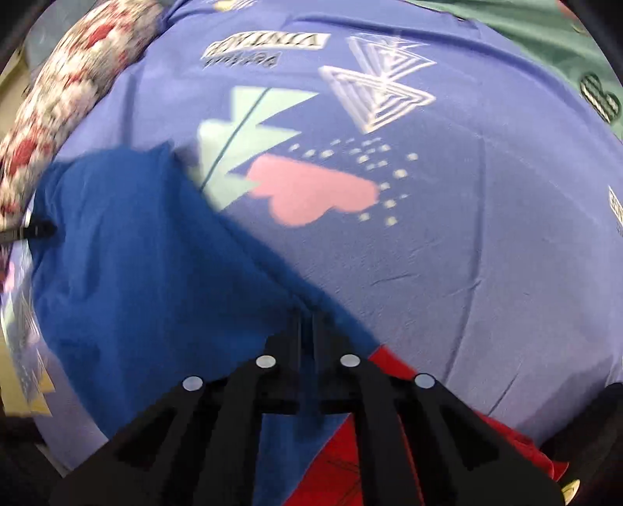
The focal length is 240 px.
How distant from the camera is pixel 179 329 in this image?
124mm

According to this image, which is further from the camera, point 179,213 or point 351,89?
point 351,89

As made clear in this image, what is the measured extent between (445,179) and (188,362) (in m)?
0.21

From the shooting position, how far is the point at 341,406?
2.46 inches

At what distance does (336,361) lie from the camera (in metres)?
0.08

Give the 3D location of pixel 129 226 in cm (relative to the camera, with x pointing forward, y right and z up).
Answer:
(13.9, -13.1, 2.1)

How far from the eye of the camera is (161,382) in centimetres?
11.4

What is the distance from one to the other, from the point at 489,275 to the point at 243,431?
6.31 inches

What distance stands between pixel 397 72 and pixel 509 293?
21.6cm

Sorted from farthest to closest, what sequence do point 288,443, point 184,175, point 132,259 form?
point 184,175 > point 132,259 > point 288,443

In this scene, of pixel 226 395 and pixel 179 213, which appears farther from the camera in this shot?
pixel 179 213

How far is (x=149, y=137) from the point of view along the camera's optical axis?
0.630 feet

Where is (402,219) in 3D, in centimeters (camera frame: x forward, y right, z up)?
(14.2, 5.9, 2.2)

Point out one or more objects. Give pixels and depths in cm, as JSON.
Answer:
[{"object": "pants", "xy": [136, 253], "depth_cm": 13.5}]

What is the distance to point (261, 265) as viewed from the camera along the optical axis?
0.465 ft

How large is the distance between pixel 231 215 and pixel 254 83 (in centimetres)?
14.6

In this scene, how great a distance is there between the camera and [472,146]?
151mm

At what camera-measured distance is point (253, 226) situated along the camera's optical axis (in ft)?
0.49
